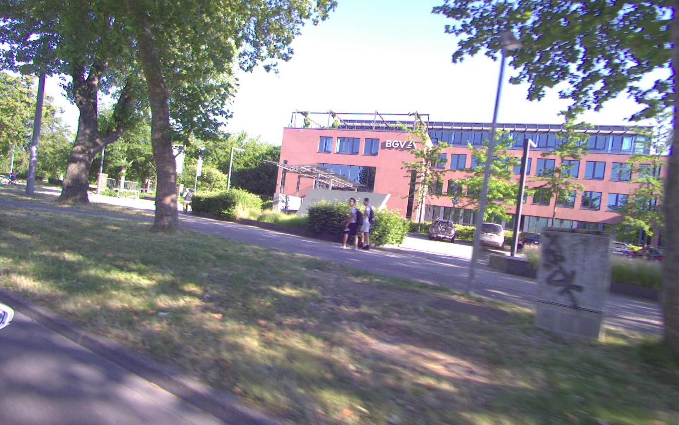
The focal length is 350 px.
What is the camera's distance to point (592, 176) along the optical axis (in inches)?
1767

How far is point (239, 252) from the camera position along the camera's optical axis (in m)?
8.67

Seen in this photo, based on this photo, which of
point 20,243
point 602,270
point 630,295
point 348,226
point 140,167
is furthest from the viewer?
point 140,167

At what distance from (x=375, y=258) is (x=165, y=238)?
6.06 metres

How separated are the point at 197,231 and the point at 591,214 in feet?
161

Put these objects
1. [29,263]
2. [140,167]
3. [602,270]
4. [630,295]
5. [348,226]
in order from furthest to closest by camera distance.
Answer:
1. [140,167]
2. [348,226]
3. [630,295]
4. [29,263]
5. [602,270]

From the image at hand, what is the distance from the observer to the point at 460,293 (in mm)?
6613

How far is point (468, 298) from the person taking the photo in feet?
20.3

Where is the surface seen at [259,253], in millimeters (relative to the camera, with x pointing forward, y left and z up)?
(8807, 2051, -766)

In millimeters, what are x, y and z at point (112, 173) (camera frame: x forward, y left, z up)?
(43986, 28797, 5915)

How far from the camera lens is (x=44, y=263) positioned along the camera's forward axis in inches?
233

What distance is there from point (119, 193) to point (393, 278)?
39.0m

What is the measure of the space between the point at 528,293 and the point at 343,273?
13.8 ft

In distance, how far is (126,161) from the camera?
3884 cm

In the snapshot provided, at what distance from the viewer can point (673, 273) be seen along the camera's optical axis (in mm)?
3693

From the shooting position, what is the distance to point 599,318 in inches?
171

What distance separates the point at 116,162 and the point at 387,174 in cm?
3214

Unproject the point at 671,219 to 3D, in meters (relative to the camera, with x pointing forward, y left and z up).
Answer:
(3.72, -3.53, 0.03)

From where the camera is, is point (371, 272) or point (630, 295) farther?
point (630, 295)

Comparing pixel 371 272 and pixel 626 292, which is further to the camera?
pixel 626 292

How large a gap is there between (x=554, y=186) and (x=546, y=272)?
92.7ft

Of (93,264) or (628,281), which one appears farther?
(628,281)

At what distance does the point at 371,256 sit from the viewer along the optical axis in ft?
36.5
